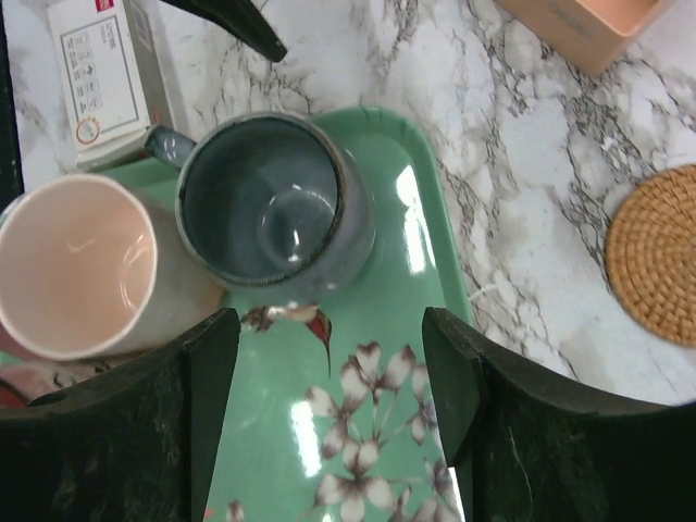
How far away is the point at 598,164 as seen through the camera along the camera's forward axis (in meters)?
0.260

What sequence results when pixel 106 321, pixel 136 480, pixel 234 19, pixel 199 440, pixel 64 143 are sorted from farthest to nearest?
pixel 64 143 → pixel 106 321 → pixel 234 19 → pixel 199 440 → pixel 136 480

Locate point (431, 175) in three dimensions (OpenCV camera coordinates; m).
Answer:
(0.049, -0.053, 0.260)

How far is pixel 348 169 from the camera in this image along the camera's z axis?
0.645 feet

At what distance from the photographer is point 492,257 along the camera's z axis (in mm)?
264

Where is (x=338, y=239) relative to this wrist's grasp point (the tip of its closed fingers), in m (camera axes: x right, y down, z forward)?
(0.002, -0.028, 0.041)

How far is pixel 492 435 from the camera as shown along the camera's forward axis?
0.082 meters

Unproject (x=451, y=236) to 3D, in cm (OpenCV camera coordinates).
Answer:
(6.0, -1.6, 25.1)

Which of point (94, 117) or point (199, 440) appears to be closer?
point (199, 440)

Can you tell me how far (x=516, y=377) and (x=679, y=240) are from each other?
229 mm

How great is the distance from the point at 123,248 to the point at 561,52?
0.976 ft

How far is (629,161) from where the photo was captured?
0.258 m

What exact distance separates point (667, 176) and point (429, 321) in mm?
207

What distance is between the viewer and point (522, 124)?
0.269 meters

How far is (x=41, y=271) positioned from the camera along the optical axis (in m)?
0.219

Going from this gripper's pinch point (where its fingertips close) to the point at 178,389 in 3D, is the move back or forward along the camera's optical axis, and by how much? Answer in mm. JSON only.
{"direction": "back", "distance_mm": 55}

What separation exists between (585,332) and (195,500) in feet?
0.761

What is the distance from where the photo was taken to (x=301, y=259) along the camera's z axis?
0.266 m

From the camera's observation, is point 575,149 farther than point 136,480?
Yes

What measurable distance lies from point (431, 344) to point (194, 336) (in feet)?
0.231

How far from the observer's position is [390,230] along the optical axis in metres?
0.270

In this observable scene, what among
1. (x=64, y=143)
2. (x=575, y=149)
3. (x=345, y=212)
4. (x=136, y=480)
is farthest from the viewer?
(x=64, y=143)

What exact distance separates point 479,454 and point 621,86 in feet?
0.882

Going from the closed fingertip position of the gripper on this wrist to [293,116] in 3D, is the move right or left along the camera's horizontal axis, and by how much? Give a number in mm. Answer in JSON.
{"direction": "left", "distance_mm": 19}

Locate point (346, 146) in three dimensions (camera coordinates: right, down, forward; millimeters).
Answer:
(-2, -76, 279)

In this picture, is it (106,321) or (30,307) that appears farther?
(106,321)

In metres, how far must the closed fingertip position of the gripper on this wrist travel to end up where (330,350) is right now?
0.123
